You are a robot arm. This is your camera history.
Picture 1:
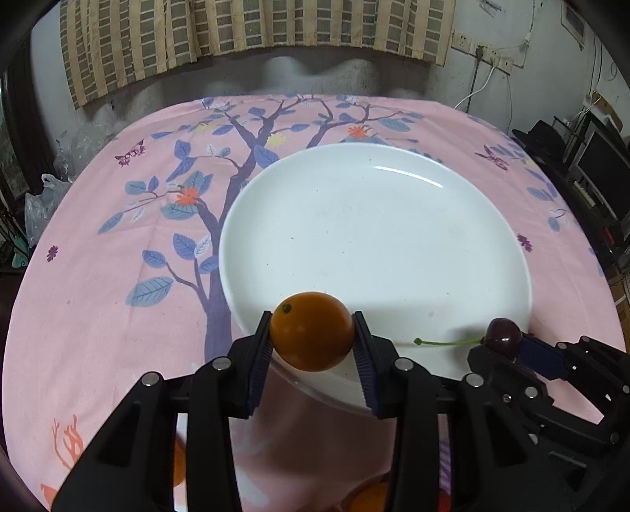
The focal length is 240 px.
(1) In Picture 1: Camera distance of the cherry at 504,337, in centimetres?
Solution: 9.6 centimeters
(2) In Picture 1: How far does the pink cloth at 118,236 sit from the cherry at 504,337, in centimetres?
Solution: 33.4 centimeters
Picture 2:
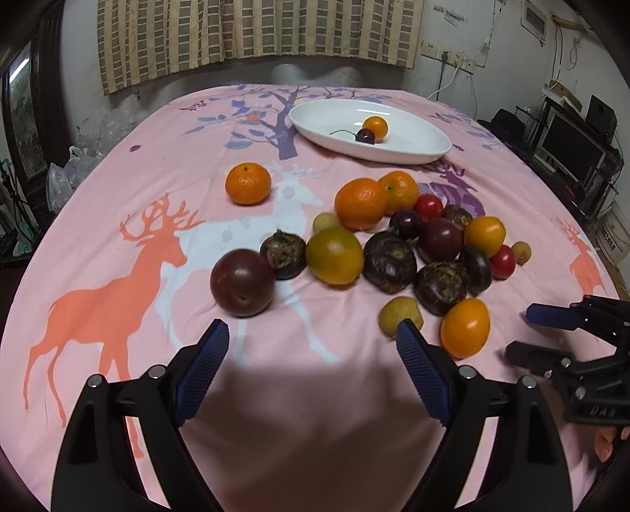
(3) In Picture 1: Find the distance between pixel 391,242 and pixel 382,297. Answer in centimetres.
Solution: 5.3 centimeters
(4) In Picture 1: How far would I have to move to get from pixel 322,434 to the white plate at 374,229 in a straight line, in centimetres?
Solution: 16.7 centimeters
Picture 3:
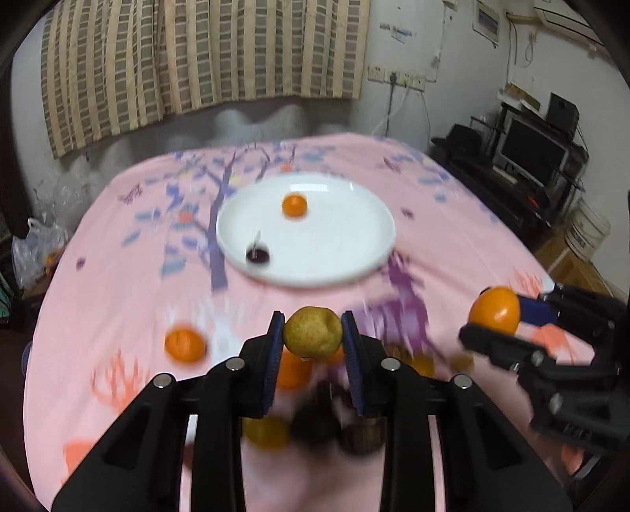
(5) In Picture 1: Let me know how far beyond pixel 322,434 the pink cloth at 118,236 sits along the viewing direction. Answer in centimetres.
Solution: 8.2 centimeters
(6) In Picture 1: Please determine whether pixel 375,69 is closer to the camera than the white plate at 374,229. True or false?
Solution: false
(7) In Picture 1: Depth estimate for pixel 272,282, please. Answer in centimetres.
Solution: 17.1 centimeters
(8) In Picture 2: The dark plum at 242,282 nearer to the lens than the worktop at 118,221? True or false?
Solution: true
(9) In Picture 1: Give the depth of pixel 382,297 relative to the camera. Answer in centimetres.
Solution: 16.9 centimeters
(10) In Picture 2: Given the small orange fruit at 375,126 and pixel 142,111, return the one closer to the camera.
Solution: the small orange fruit at 375,126
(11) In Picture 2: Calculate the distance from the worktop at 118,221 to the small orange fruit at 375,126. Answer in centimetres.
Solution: 34.8 centimeters
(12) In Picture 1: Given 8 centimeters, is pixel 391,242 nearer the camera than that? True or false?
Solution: false
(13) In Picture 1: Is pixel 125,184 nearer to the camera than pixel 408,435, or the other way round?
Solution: pixel 408,435
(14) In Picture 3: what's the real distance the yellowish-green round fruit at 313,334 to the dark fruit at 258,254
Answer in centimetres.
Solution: 20.1 centimeters
